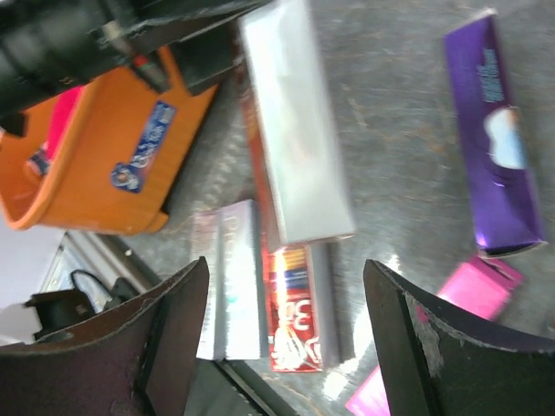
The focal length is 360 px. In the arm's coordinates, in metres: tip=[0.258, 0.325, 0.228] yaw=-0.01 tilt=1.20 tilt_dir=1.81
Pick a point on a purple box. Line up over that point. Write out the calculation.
Purple box: pixel (502, 187)
Spot straight below the gripper: (413, 293)
Offset right in the image ≈ 0.082 m
Offset up in the image ≈ 0.070 m
Image right, in the arm's axes = (cos(yaw), sin(yaw)) = (cos(-0.01), sin(-0.01)) = (1.000, -0.010)
Image up, in the arm's axes = (-sin(yaw), cos(yaw)) = (0.010, 1.000)
Move = offset right · image right + offset up · image up = 0.082 · (1.000, -0.010) + 0.070 · (0.010, 1.000) = (0.083, 0.069) m
Goal = tip + move = (0.258, 0.325) + (0.083, 0.069) = (0.341, 0.394) m
Distance to move = √(0.083² + 0.069²) = 0.108 m
Lined up already (within 0.02 m)? 0.108 ≥ 0.02, so no
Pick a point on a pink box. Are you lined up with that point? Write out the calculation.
Pink box: pixel (479, 286)
Spot straight below the gripper: (413, 293)
Offset right in the image ≈ 0.057 m
Offset up in the image ≈ 0.002 m
Image right, in the arm's axes = (cos(yaw), sin(yaw)) = (cos(-0.01), sin(-0.01)) = (1.000, -0.010)
Image up, in the arm's axes = (-sin(yaw), cos(yaw)) = (0.010, 1.000)
Move = offset right · image right + offset up · image up = 0.057 · (1.000, -0.010) + 0.002 · (0.010, 1.000) = (0.057, 0.001) m
Goal = tip + move = (0.258, 0.325) + (0.057, 0.001) = (0.315, 0.326) m
Distance to move = √(0.057² + 0.001²) = 0.057 m
Lined up (within 0.02 m)? 0.057 ≥ 0.02, so no
